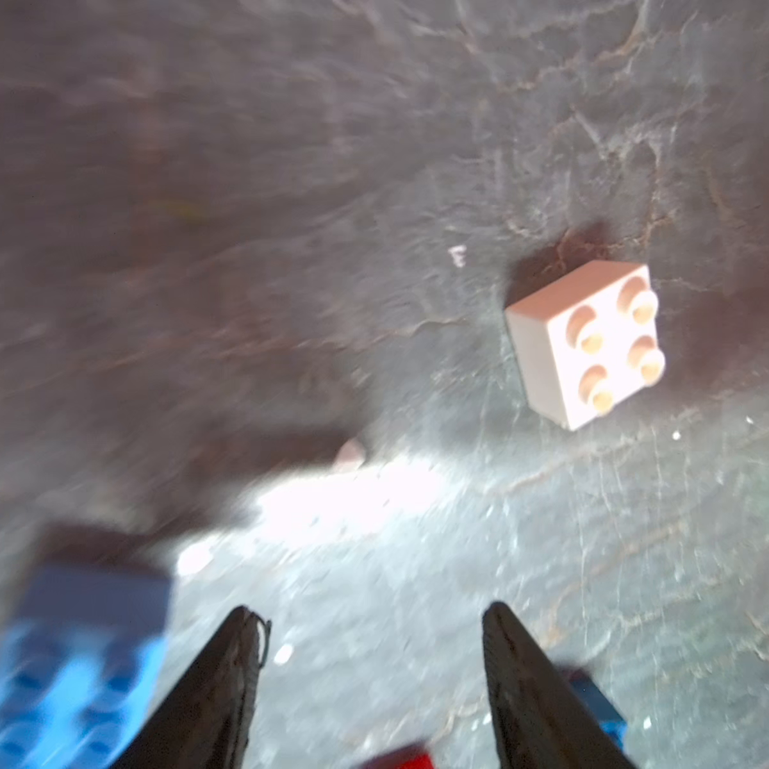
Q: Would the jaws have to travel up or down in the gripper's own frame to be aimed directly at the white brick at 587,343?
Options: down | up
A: up
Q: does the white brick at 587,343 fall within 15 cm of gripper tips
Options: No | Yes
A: Yes
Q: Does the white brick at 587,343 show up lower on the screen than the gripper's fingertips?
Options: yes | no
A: no
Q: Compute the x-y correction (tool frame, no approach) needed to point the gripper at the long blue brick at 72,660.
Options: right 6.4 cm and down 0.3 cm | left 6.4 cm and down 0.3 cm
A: left 6.4 cm and down 0.3 cm
